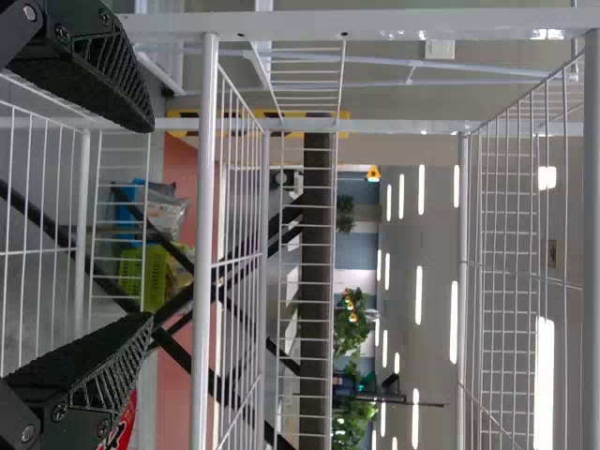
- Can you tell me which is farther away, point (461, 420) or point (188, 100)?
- Point (188, 100)
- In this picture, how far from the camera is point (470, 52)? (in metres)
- 1.49 metres
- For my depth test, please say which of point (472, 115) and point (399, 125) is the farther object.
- Point (472, 115)
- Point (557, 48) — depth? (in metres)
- 1.45 metres
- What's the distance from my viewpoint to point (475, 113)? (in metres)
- 1.47 metres
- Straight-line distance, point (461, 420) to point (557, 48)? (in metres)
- 1.58 metres
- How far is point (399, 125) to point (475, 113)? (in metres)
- 1.17 metres
